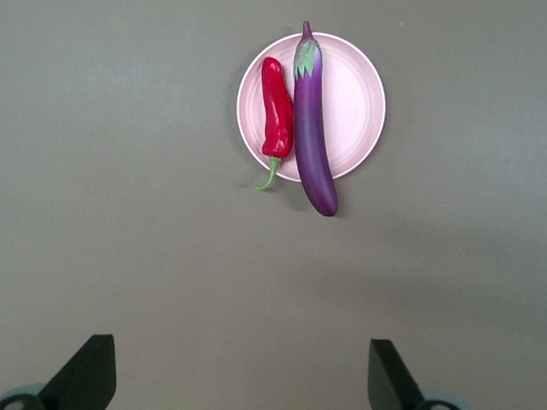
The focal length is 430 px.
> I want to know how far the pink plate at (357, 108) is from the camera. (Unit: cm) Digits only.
59.5
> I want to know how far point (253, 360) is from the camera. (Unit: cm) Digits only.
65.0
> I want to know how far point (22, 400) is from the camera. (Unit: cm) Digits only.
10.8
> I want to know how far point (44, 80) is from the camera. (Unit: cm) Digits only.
60.9
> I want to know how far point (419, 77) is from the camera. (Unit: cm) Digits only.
59.3
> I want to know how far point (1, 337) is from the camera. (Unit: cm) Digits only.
66.0
